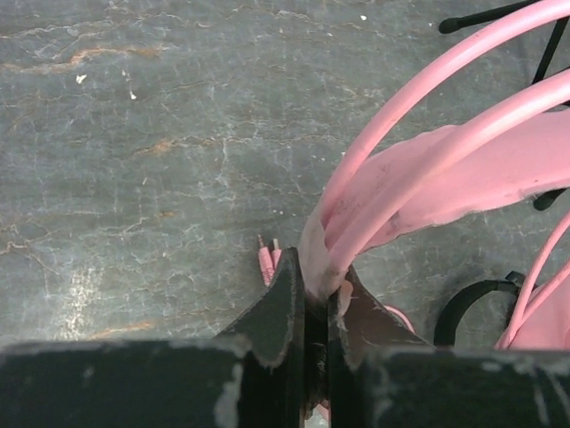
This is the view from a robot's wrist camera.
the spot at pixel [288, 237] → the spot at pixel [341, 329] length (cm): 37
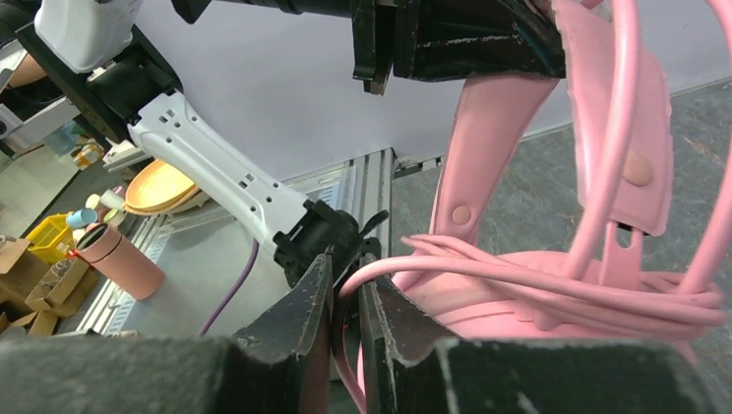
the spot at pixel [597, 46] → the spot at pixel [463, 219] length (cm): 12
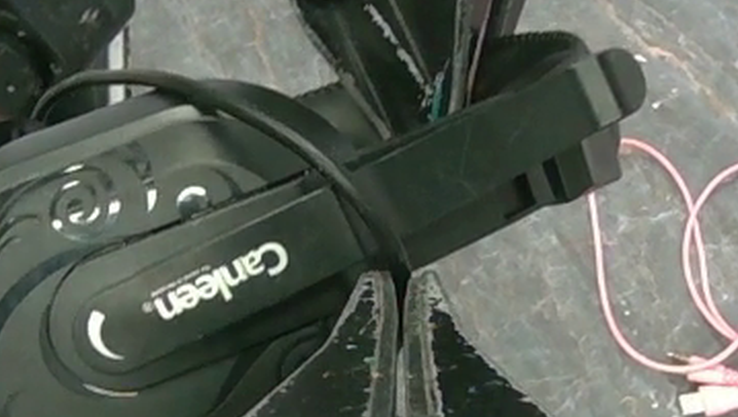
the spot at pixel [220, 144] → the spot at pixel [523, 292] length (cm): 41
